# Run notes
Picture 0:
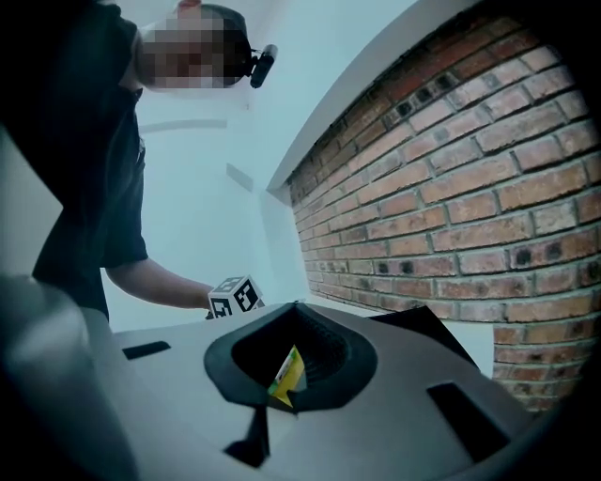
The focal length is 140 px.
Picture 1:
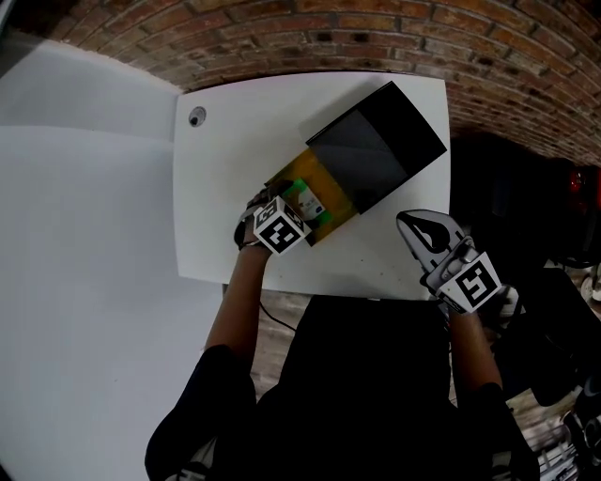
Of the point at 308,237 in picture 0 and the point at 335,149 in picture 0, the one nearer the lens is the point at 335,149 in picture 0.
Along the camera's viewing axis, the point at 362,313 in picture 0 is 43.1 cm out.
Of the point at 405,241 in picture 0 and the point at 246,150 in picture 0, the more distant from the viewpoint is the point at 246,150 in picture 0.
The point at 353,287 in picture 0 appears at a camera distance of 52.7 cm.
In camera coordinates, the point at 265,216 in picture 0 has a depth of 83.1 cm.
